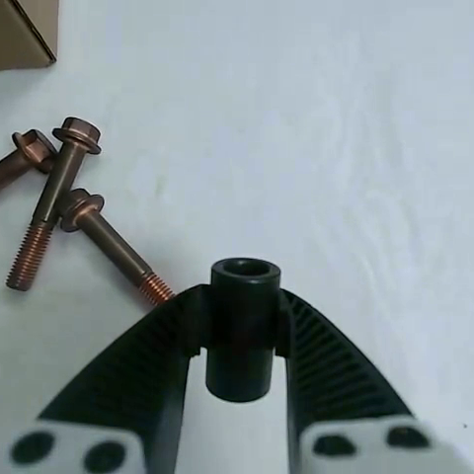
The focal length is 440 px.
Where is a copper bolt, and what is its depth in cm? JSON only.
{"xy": [80, 135], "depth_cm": 18.6}
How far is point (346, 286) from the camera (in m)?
0.186
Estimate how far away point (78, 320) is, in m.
0.183
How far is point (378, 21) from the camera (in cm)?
21.8
